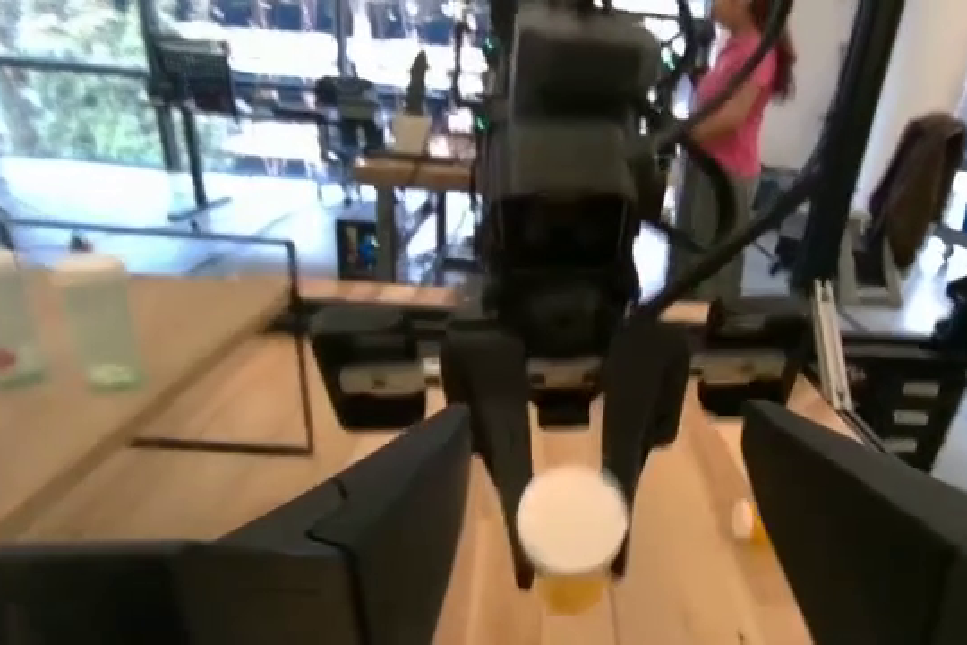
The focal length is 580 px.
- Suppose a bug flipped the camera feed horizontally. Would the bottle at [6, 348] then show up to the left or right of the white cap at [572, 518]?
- Right
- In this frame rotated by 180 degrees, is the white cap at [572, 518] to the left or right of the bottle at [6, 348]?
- Left
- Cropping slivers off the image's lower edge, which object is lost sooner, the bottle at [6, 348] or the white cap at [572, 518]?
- The white cap
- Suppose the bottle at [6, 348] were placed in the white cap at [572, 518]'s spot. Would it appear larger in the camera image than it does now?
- Yes
